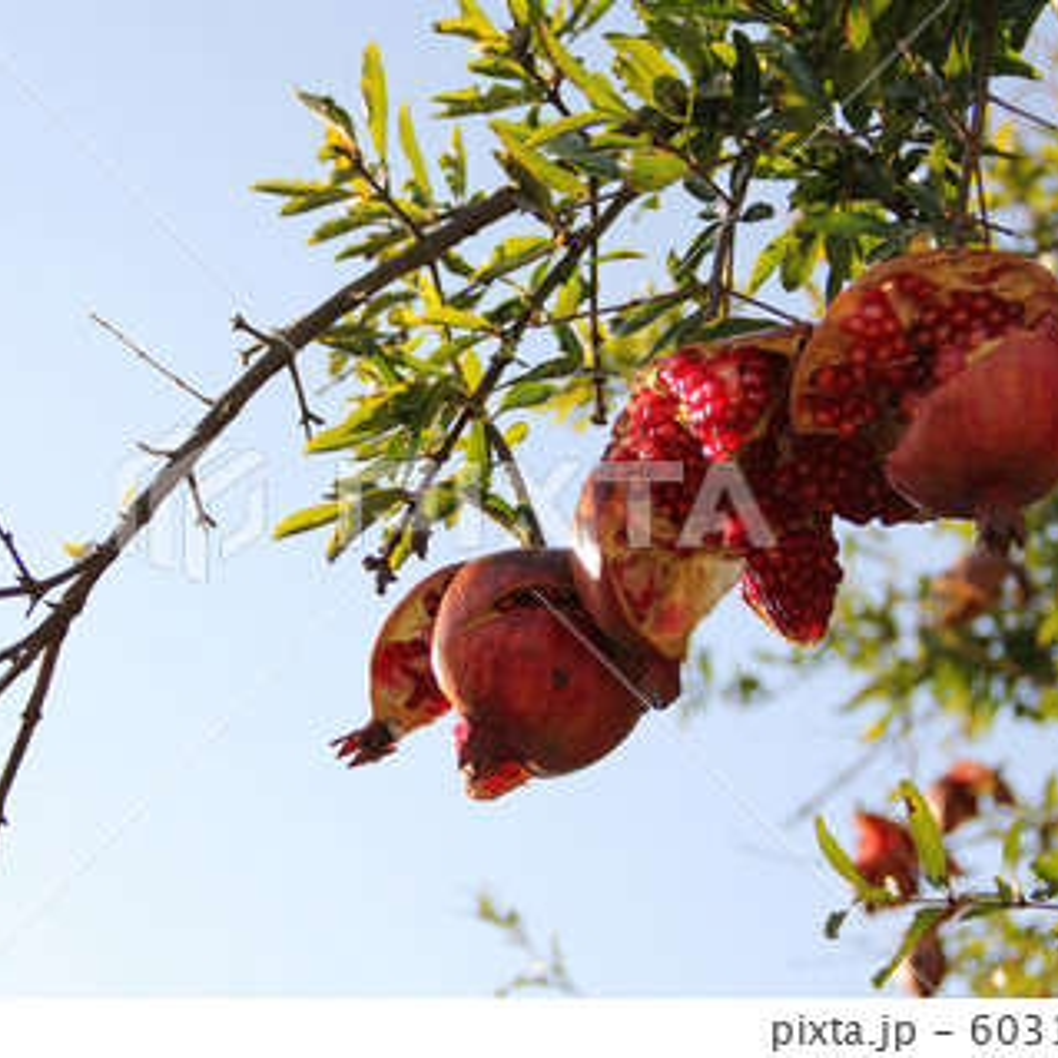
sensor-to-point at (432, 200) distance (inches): 36.3
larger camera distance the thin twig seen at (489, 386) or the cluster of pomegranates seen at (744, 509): thin twig
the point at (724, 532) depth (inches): 26.2
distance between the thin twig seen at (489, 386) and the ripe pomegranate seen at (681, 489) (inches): 6.7
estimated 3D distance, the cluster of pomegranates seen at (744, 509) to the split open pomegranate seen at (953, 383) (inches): 3.1
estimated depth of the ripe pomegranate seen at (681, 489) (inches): 26.2
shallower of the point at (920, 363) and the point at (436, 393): point at (920, 363)
